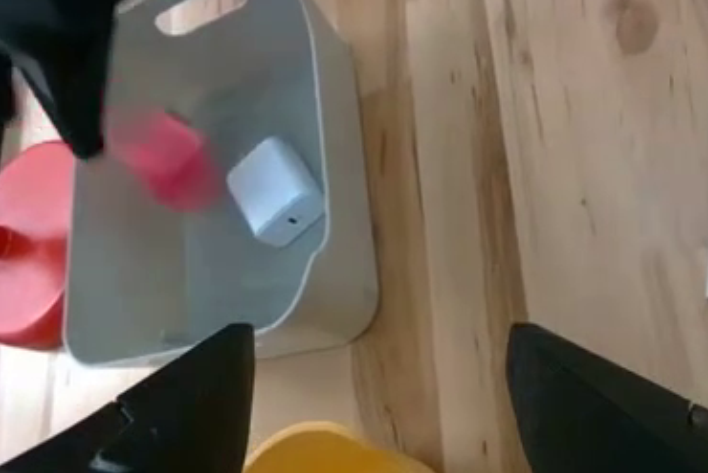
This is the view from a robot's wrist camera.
For a person standing where the camera is and facing the same way, which hand, left or right, is farther from the pink cube located at column 163, row 157?
Right
To set a block down between the pink cube located at column 163, row 157 and the white cube located at column 278, row 190 in the image, which side of the pink cube located at column 163, row 157 should it go on, left or right?
Right
